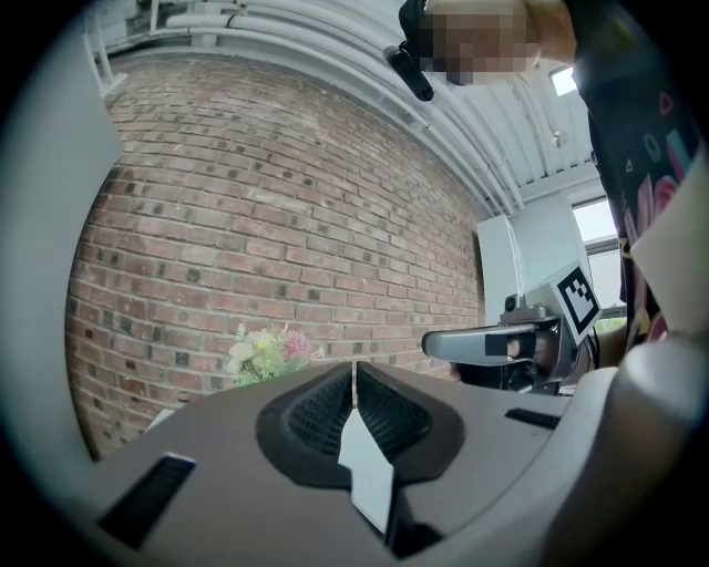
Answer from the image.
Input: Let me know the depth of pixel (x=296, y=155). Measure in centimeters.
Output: 59.2 centimeters, roughly.
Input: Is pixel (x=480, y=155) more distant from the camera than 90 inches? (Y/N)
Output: N
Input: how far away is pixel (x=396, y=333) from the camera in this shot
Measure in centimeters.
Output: I'd estimate 71.4 centimeters.
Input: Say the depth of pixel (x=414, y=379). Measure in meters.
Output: Pixel (x=414, y=379) sits about 0.076 meters away.
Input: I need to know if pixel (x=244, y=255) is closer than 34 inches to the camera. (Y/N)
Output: Y
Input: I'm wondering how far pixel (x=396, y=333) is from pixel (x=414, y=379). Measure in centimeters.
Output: It comes to 68.0 centimeters.
